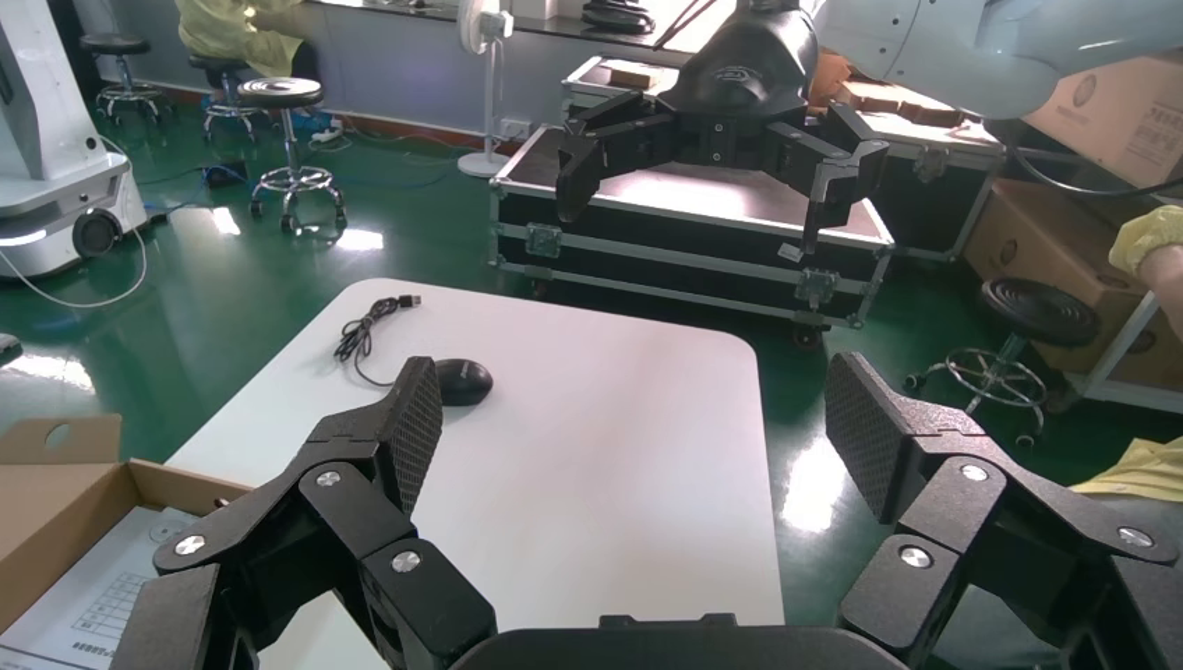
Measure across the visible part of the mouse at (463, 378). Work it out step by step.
Real size ≈ 4.7 cm
Edges: (463, 359), (463, 405)
Apparent size = 405 - 359 = 46 px
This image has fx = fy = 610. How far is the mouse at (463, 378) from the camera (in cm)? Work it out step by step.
Distance = focal length × real size / apparent size = 610 × 4.7 / 46 = 62.3 cm
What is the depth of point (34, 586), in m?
0.436
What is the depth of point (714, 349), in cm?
71.9
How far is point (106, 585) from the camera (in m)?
0.446
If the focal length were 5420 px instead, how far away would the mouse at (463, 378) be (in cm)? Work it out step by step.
Distance = focal length × real size / apparent size = 5420 × 4.7 / 46 = 553.8 cm
